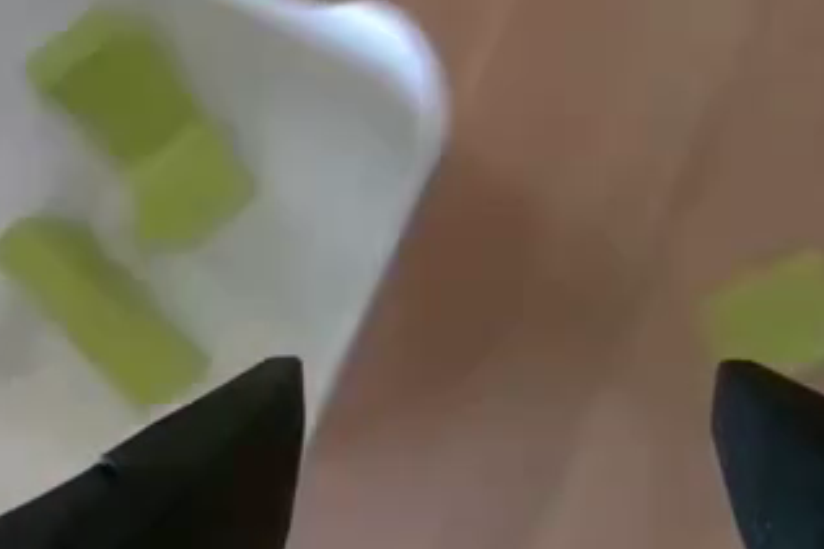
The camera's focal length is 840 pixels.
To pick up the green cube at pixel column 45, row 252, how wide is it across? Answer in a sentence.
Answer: I'd put it at 2.3 cm.
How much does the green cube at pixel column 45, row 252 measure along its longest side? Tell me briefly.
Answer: 6.2 cm or so.
